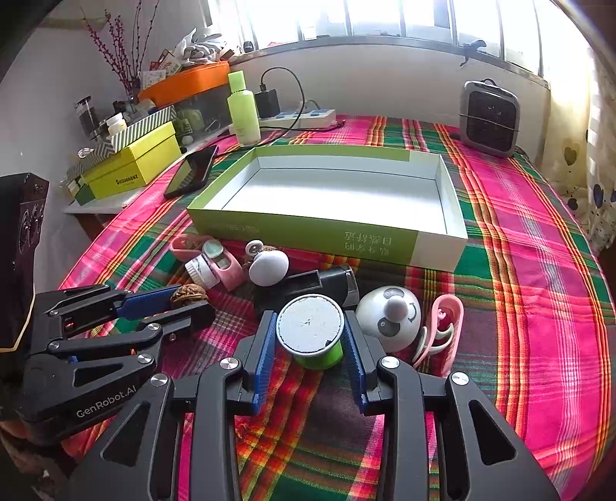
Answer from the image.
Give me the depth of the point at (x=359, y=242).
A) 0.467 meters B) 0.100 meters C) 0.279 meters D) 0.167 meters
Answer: D)
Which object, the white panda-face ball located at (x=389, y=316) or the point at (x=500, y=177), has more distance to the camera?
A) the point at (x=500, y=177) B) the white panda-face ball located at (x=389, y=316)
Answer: A)
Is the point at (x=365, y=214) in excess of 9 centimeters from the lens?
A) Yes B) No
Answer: A)
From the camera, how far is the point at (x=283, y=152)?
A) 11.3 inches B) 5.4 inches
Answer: A)
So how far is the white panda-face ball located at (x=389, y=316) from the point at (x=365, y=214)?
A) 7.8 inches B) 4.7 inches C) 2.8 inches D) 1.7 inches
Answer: B)
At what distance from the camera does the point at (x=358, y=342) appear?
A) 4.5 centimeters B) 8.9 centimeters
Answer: B)
